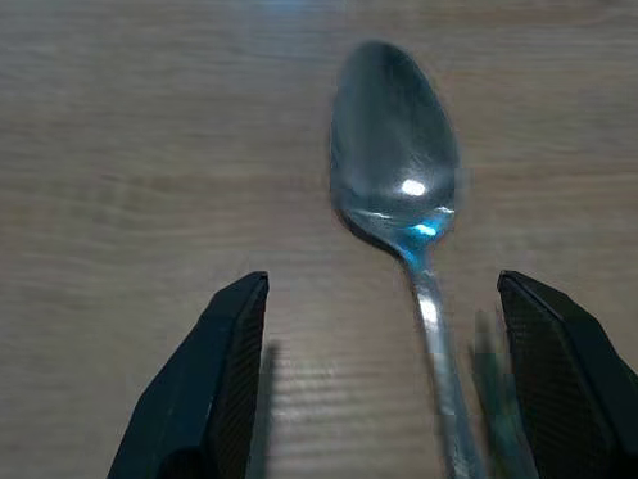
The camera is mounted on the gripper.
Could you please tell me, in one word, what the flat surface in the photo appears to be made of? Wood
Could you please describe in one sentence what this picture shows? A shiny silver spoon lies on a wood-grain surface, with the two dark fingers of a gripper visible at the bottom of the view.
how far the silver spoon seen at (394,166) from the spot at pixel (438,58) 5.6cm
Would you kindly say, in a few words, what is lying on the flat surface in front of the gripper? A spoon
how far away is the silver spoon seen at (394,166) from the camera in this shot 13.9cm
